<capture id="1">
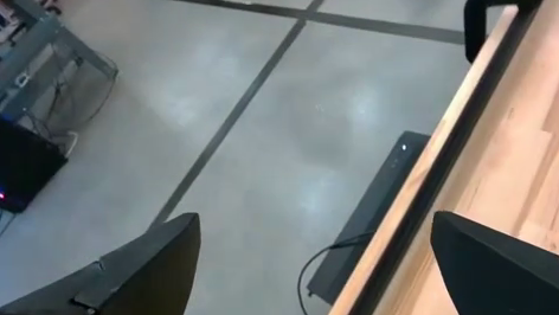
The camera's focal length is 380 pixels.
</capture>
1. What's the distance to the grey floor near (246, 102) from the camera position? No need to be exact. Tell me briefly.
About 2.0 meters.
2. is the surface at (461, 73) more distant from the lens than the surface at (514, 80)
Yes
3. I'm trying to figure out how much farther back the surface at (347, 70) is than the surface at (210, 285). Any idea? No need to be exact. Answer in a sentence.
The surface at (347, 70) sits 0.3 meters further back.
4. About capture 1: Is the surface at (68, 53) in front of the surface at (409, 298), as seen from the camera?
No
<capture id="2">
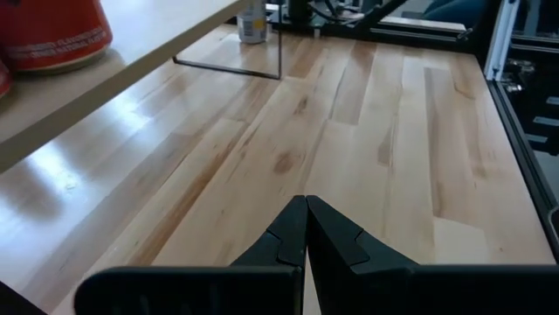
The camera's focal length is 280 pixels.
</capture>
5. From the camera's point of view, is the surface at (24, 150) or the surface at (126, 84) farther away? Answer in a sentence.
It would be the surface at (126, 84).
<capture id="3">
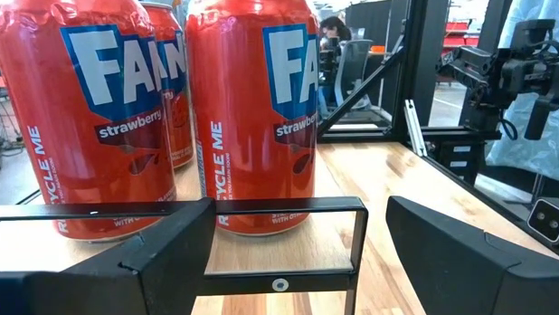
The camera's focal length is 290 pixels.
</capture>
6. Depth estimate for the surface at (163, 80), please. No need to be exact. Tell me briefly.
Roughly 0.2 meters.
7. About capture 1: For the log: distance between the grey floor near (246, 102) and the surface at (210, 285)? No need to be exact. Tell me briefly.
Straight line: 0.9 meters.
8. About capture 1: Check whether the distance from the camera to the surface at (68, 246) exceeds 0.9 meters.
Yes
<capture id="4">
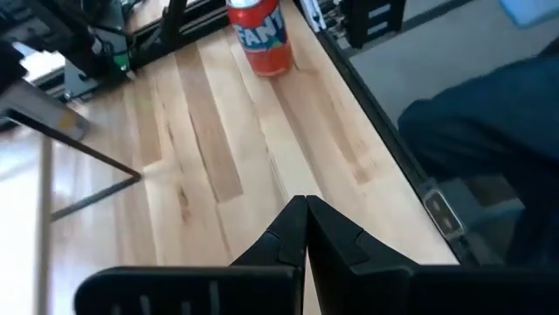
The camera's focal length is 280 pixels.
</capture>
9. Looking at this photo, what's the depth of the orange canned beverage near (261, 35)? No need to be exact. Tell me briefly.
Around 0.3 meters.
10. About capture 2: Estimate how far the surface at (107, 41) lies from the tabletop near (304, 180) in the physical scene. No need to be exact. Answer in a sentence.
The distance is about 0.2 meters.
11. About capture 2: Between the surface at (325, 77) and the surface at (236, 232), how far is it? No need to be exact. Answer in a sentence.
My estimate is 0.3 meters.
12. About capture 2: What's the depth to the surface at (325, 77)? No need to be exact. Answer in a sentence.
I'd estimate 0.5 meters.
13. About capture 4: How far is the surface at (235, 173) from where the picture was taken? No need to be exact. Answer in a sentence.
I'd say 0.4 meters.
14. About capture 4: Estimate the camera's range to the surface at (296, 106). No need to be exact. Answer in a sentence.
That's 0.4 meters.
